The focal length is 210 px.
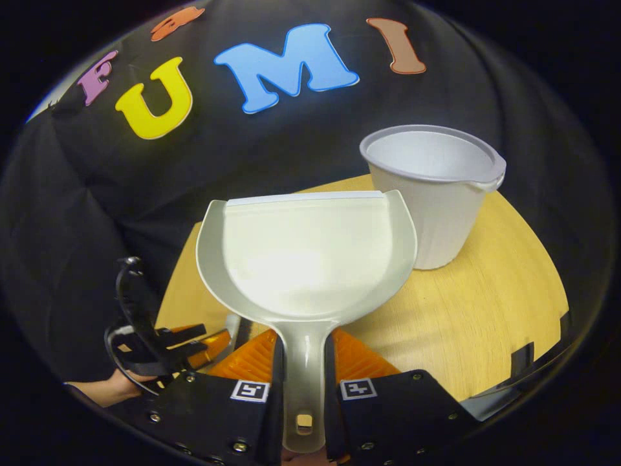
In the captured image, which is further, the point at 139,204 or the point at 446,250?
the point at 139,204

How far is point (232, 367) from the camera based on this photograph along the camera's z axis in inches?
3.23

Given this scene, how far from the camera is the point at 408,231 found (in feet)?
0.500

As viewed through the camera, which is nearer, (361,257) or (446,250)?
(361,257)

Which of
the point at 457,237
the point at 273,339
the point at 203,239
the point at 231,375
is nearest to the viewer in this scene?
the point at 231,375

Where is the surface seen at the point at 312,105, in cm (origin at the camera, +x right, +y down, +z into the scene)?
(1.1, -40.3, 47.8)

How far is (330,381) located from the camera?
0.240 feet

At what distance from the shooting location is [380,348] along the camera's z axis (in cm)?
30.2

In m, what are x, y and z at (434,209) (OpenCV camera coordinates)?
(0.155, -0.034, 0.224)

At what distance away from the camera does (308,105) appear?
1.557 feet

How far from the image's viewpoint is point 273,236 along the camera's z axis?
7.02 inches

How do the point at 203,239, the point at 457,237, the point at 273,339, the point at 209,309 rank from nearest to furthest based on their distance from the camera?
the point at 273,339 < the point at 203,239 < the point at 457,237 < the point at 209,309

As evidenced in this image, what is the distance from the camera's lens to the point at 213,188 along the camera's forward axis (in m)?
0.639

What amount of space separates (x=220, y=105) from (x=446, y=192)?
1.897 feet

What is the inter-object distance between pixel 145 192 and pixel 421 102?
103.2 cm

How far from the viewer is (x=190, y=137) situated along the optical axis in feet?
1.585

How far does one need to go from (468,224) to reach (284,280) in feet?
0.893

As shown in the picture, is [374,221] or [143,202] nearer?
[374,221]

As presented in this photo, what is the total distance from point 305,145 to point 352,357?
0.617m

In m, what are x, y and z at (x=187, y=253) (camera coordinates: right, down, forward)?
(-0.467, 0.086, 0.689)

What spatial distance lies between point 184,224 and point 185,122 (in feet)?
1.522

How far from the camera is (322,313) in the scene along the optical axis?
150mm

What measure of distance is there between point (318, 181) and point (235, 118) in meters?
0.357
